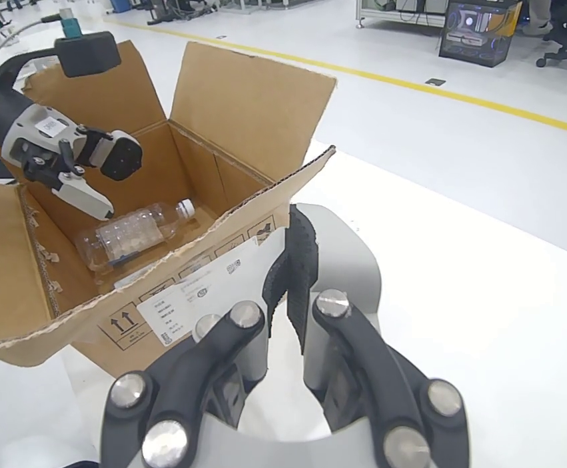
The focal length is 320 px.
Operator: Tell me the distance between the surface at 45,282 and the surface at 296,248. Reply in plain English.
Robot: As the crow flies, the surface at 45,282 to the surface at 296,248 is 28.6 centimetres.
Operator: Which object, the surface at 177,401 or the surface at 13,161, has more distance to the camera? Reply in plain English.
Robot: Of the two, the surface at 177,401 and the surface at 13,161, the farther is the surface at 13,161.
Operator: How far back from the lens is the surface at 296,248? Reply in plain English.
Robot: The surface at 296,248 appears at a camera distance of 11.6 centimetres.
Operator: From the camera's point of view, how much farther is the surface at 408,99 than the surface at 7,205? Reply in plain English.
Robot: Subtracting the depth of the surface at 7,205 from that of the surface at 408,99 gives 171.0 centimetres.
